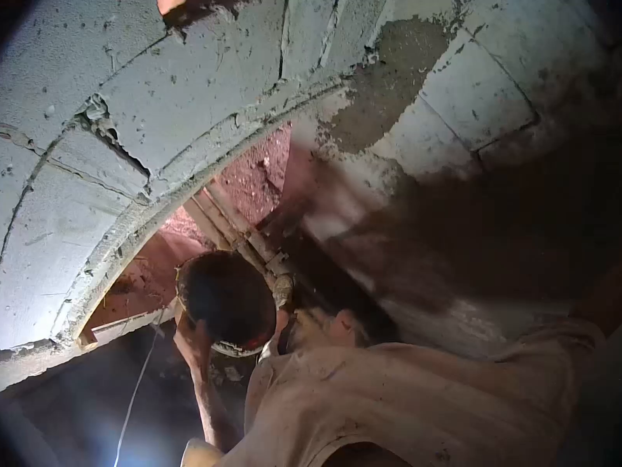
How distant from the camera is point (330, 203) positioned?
1.29 metres

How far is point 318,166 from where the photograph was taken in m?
1.08

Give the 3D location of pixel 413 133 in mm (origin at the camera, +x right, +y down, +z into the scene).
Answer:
(250, -249, 516)

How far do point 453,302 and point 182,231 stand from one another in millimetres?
2816

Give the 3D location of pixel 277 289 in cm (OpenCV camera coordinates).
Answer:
(-19.1, 32.3, 134.1)

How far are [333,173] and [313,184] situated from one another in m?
0.30

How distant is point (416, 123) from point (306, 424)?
1.967 ft

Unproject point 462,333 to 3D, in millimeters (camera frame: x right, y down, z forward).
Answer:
(905, 597, 1131)

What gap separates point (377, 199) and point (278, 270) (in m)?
0.76

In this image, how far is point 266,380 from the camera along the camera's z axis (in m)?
0.41

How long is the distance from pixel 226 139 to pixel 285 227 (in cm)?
133.5

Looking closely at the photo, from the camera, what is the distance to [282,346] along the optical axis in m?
0.49

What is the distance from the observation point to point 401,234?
0.95 meters

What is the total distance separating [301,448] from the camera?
153 millimetres

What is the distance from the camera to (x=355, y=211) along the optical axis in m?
1.15

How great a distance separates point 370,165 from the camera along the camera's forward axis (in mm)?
755

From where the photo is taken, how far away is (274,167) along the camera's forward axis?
2911mm

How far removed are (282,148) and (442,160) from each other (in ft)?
8.72
